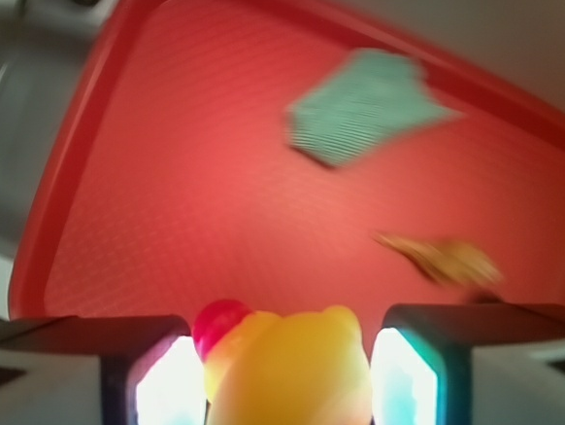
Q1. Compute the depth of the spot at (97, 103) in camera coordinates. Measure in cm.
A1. 22.5 cm or so.

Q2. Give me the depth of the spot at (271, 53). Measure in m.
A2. Looks like 0.239 m.

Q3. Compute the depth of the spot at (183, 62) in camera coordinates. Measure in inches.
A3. Around 9.2 in.

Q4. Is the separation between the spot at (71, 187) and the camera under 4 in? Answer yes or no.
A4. no

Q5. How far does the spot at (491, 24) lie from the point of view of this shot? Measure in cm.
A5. Approximately 24.7 cm.

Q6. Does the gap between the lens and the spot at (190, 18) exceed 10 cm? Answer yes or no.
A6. yes

